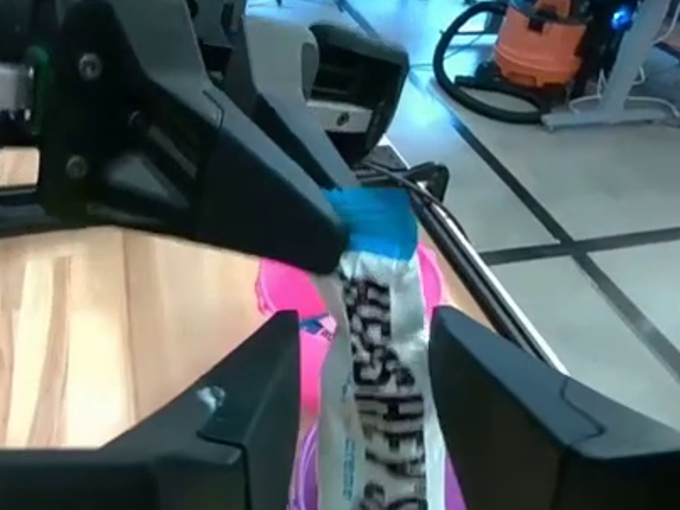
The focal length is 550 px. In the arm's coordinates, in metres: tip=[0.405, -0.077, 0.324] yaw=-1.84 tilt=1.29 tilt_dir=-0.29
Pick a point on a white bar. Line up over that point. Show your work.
White bar: pixel (378, 401)
Going straight down, the gripper lands at: (378, 340)
Gap right in the picture ≈ 0.001 m
Gap up in the picture ≈ -0.007 m
Picture right, in the arm's axes = (cos(yaw), sin(yaw)) = (cos(-1.84), sin(-1.84)) = (-0.266, -0.964)
Picture up, in the arm's axes = (-sin(yaw), cos(yaw)) = (0.964, -0.266)
Move = gap right · picture right + gap up · picture up = 0.001 · (-0.266, -0.964) + (-0.007) · (0.964, -0.266) = (-0.007, 0.001) m
New position = tip + move = (0.405, -0.077) + (-0.007, 0.001) = (0.398, -0.076) m
Length of the move = √((-0.007)² + 0.001²) = 0.007 m
Lined up already (within 0.02 m)? 0.007 < 0.02, so yes
